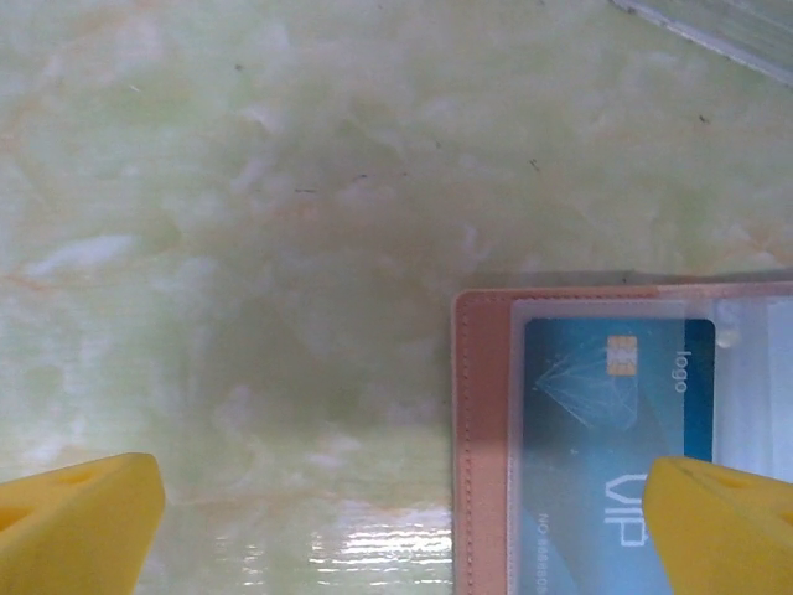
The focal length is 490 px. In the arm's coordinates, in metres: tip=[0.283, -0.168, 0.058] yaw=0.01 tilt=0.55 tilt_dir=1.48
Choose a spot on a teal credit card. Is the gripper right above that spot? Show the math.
Teal credit card: pixel (617, 396)
Where the gripper would land: (393, 405)
Gap right in the picture ≈ 0.063 m
Gap up in the picture ≈ 0.004 m
Picture right, in the arm's axes = (cos(yaw), sin(yaw)) = (cos(0.01), sin(0.01)) = (1.000, 0.010)
Picture up, in the arm's axes = (-sin(yaw), cos(yaw)) = (-0.010, 1.000)
Move = gap right × picture right + gap up × picture up = 0.063 × (1.000, 0.010) + 0.004 × (-0.010, 1.000) = (0.063, 0.005) m
New position = tip + move = (0.283, -0.168) + (0.063, 0.005) = (0.346, -0.163) m
Length of the move = √(0.063² + 0.005²) = 0.063 m
Lined up (within 0.02 m)? 0.063 ≥ 0.02, so no
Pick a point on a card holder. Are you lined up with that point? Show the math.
Card holder: pixel (750, 316)
Where the gripper would land: (393, 405)
Gap right in the picture ≈ 0.105 m
Gap up in the picture ≈ 0.028 m
Picture right, in the arm's axes = (cos(yaw), sin(yaw)) = (cos(0.01), sin(0.01)) = (1.000, 0.010)
Picture up, in the arm's axes = (-sin(yaw), cos(yaw)) = (-0.010, 1.000)
Move = gap right × picture right + gap up × picture up = 0.105 × (1.000, 0.010) + 0.028 × (-0.010, 1.000) = (0.105, 0.029) m
New position = tip + move = (0.283, -0.168) + (0.105, 0.029) = (0.388, -0.139) m
Length of the move = √(0.105² + 0.029²) = 0.109 m
Lined up (within 0.02 m)? 0.109 ≥ 0.02, so no
